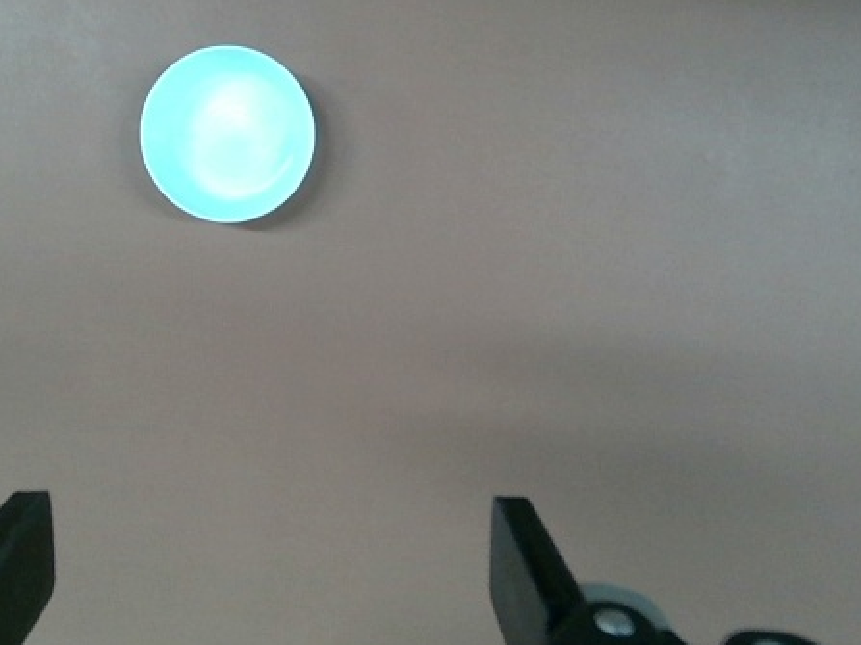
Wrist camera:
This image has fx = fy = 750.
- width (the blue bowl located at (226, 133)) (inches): 4.9
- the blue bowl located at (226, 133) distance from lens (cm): 54.3
